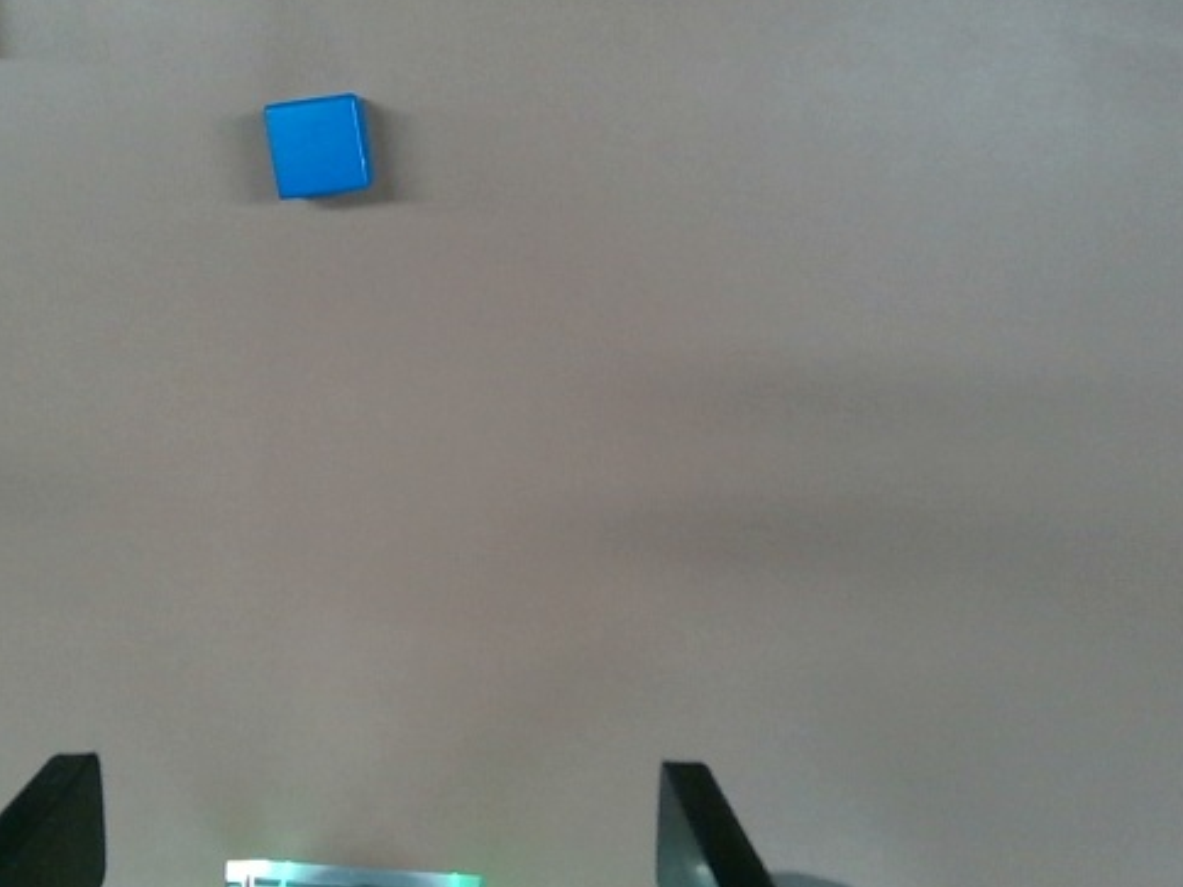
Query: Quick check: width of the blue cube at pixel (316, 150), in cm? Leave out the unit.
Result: 5.5
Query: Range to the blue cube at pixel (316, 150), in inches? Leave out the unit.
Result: 20.0
